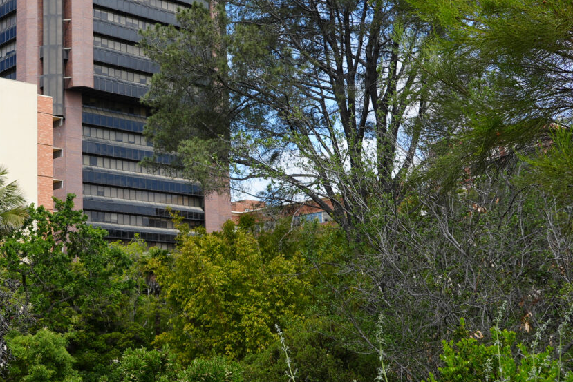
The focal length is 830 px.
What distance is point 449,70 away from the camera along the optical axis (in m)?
10.1

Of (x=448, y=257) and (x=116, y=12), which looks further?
(x=116, y=12)

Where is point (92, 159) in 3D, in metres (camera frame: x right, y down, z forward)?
(-16.49, -2.73, 69.13)

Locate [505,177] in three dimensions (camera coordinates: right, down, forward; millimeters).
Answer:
(2804, -184, 11585)

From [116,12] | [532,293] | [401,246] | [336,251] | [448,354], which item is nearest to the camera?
[448,354]

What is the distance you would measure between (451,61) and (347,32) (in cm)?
967

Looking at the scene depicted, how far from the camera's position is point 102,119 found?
70.2 metres

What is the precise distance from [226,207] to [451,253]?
64374 millimetres

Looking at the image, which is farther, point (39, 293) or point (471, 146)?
point (39, 293)

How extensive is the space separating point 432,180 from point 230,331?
6.39 m

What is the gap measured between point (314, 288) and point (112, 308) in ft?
24.0

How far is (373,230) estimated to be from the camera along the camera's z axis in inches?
526

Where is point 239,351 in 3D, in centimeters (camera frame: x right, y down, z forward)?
(-96, 319, 1654)

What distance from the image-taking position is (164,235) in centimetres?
7358

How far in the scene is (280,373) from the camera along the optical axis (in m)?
12.7

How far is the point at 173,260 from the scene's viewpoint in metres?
20.3

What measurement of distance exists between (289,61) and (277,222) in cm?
369

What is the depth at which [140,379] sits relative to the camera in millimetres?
11013

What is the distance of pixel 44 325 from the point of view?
19.2 m

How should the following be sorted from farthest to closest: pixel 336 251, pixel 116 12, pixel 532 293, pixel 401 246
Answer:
pixel 116 12
pixel 336 251
pixel 401 246
pixel 532 293

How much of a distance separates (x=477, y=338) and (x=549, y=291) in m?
2.63

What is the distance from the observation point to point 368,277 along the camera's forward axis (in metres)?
12.9

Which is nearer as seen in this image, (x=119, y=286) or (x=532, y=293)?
(x=532, y=293)
